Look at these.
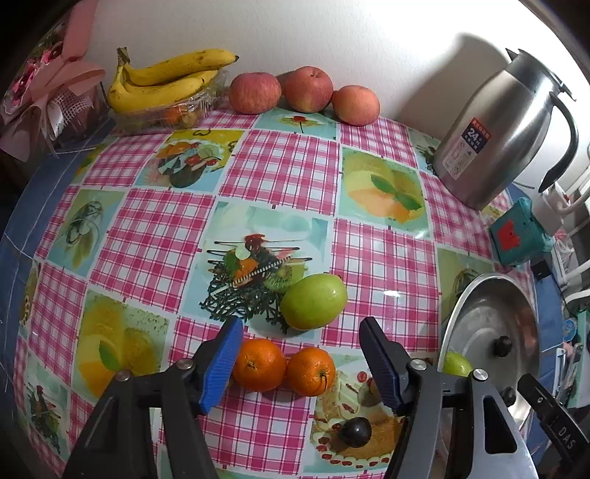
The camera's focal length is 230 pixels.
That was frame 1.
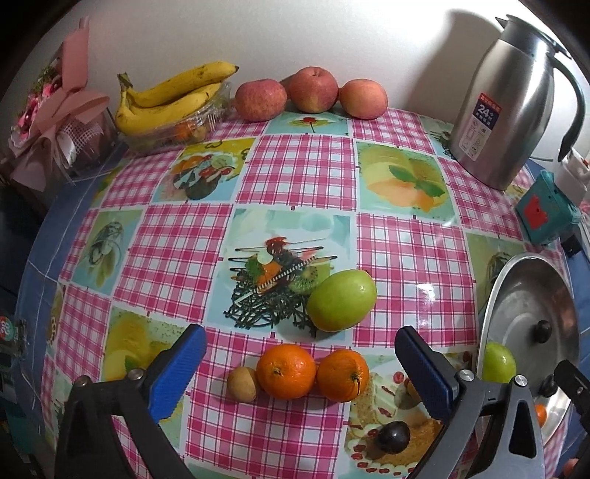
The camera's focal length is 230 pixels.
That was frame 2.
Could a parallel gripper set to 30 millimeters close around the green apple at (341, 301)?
No.
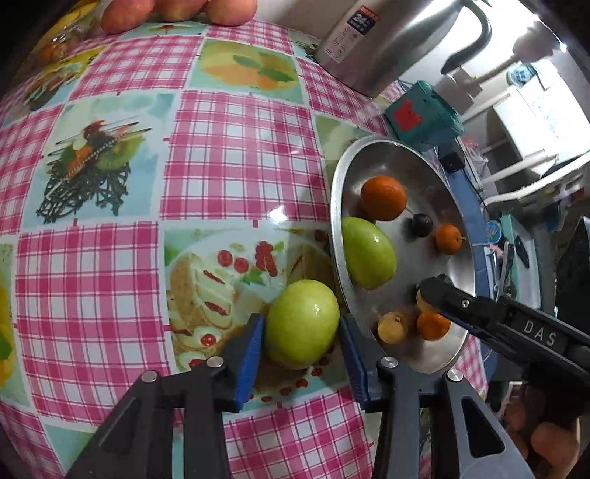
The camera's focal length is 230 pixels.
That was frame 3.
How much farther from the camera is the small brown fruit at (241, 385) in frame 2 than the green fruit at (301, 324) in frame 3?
27 millimeters.
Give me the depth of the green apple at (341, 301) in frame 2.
143 millimeters.
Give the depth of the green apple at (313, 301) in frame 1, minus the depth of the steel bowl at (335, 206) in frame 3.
21 millimeters.
